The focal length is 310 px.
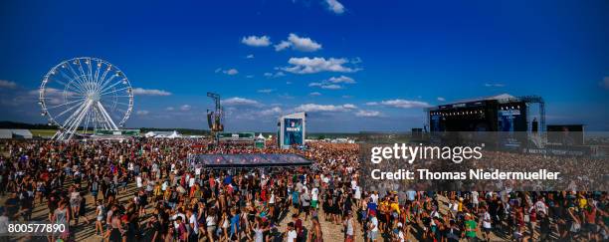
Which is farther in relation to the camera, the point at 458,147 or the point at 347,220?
the point at 458,147

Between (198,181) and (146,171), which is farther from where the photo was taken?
(146,171)

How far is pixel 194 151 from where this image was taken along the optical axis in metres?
28.7

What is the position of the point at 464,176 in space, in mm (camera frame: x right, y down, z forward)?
(7011, 2446, 13461)

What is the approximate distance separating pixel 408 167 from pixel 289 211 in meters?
7.46

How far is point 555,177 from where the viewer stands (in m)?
14.9

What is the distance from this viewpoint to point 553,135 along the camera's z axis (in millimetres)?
32000

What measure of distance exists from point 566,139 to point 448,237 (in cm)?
3144

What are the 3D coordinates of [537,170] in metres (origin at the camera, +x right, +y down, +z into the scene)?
(13.17, 2.81, 17.31)

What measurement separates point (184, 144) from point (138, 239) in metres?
34.9

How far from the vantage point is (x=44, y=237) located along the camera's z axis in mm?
8336

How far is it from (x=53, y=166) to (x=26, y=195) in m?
9.35

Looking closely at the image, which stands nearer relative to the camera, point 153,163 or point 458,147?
point 458,147

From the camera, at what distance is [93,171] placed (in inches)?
586

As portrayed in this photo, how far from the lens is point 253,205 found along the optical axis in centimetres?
961

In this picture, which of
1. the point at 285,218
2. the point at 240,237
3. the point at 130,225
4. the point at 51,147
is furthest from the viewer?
the point at 51,147

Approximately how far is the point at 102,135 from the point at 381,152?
1859 inches

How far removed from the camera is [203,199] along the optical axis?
10281 mm

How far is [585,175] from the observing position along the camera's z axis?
15266mm

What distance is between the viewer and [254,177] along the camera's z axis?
13.6m

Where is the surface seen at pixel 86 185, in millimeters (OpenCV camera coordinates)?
(-11079, 3281, 15555)

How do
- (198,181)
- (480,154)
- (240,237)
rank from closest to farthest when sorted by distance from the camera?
(240,237) → (198,181) → (480,154)

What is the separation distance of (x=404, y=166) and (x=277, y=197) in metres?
8.58
